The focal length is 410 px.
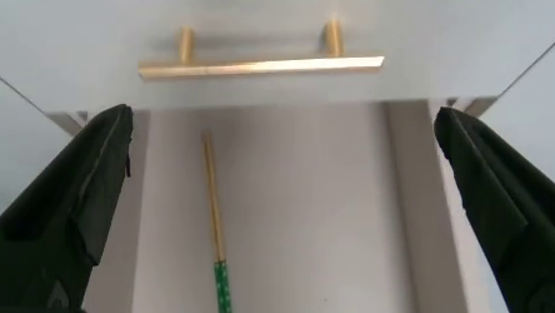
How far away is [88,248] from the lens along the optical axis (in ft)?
0.29

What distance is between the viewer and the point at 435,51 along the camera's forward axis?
29.1 centimetres

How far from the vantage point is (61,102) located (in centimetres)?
31.4

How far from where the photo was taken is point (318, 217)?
490 mm

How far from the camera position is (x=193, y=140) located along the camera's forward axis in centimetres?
52.5

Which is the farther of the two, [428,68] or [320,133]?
[320,133]

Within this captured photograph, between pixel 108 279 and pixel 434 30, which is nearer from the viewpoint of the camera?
pixel 434 30

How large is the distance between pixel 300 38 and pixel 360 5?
0.142 ft

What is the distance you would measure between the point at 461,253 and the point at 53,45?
14.02 inches

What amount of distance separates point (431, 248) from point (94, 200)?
0.39 metres

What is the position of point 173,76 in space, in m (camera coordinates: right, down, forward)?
(-0.068, -0.052, 0.262)

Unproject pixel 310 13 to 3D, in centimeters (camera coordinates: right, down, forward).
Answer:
(1.9, -8.4, 23.5)

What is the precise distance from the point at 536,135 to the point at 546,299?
18.34 inches

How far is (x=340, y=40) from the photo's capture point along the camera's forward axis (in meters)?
0.26

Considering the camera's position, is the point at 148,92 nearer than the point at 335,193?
Yes

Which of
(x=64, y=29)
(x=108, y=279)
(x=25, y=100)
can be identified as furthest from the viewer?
(x=108, y=279)

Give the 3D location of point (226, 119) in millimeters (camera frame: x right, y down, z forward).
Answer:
(-67, -49, 532)

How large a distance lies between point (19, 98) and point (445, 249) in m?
0.39

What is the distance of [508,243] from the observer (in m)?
0.09

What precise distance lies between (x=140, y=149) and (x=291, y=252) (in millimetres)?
226

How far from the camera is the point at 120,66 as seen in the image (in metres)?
0.27

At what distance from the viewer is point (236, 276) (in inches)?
18.82

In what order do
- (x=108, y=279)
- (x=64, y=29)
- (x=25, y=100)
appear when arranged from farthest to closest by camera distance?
(x=108, y=279) > (x=25, y=100) > (x=64, y=29)
